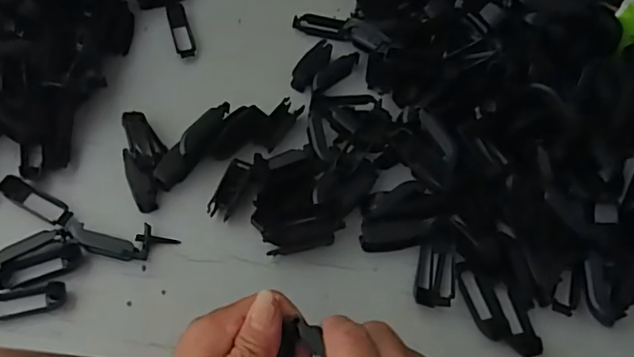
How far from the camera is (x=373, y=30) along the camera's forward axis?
45.7cm

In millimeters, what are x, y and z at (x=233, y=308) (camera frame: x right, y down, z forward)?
(-42, 66, 267)

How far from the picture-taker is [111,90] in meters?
0.429

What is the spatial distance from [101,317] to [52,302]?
1.29 inches

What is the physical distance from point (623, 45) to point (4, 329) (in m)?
0.514

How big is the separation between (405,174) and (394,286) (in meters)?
0.091

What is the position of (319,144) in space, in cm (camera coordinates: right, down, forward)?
(0.1, -2.6, 41.7)

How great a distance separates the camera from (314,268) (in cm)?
37.9

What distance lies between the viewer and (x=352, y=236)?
393mm

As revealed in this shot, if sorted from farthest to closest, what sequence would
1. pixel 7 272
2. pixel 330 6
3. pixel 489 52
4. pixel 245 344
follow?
pixel 330 6, pixel 489 52, pixel 7 272, pixel 245 344

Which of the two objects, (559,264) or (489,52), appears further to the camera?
(489,52)

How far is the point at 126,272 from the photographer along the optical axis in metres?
0.361

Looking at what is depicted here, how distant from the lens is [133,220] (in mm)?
375

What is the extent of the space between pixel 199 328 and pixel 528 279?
0.769 feet

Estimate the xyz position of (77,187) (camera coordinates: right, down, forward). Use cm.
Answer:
(-18.1, 0.7, 39.4)

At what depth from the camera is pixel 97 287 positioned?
0.354 m

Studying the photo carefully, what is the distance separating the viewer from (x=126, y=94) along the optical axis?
43.0 centimetres

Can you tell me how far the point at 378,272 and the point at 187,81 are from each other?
222 millimetres

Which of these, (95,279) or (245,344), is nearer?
(245,344)

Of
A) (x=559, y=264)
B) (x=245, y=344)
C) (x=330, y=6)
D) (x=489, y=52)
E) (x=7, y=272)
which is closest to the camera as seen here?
(x=245, y=344)

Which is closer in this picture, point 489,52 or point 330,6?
point 489,52

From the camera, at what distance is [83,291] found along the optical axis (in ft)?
1.154

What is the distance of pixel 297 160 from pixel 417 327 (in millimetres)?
145
